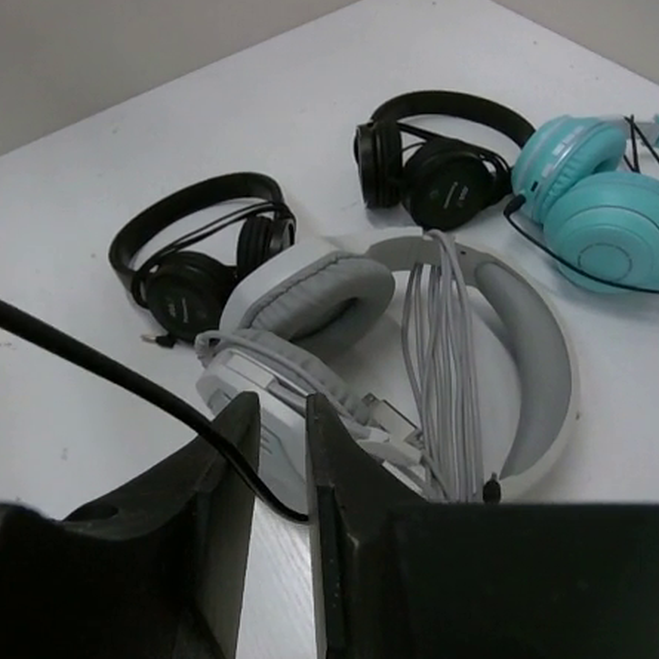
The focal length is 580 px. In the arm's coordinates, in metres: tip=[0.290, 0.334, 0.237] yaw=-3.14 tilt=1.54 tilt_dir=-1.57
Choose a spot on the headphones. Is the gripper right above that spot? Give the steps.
Headphones: pixel (182, 285)
Going straight down, the gripper lands at: (346, 609)
Error right in the picture: about -0.099 m
Error up in the picture: about 0.193 m
Picture right, in the arm's axes = (cos(yaw), sin(yaw)) = (cos(-3.14), sin(-3.14)) = (-1.000, -0.002)
Picture up, in the arm's axes = (-sin(yaw), cos(yaw)) = (0.002, -1.000)
Move = error right * picture right + error up * picture up = -0.099 * (-1.000, -0.002) + 0.193 * (0.002, -1.000) = (0.099, -0.193) m
Target = tip + move = (0.290, 0.334) + (0.099, -0.193) = (0.389, 0.141) m
Distance to move = sqrt(0.099^2 + (-0.193)^2) = 0.217 m
Lined up (within 0.02 m)? 0.217 >= 0.02, so no
